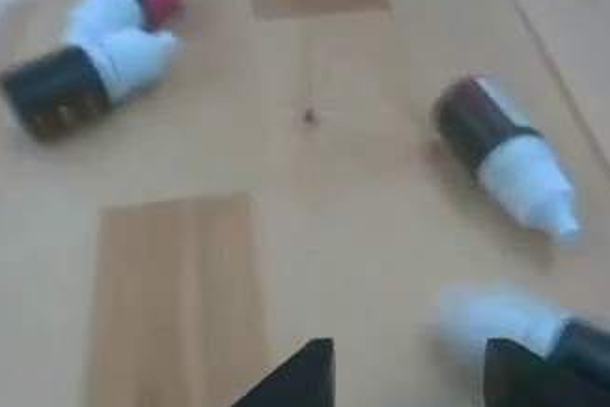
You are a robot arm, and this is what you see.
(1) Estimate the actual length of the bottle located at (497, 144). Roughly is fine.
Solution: about 5cm
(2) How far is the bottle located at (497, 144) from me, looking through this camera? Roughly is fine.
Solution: about 14cm
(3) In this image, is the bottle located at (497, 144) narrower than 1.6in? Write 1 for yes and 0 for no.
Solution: 1
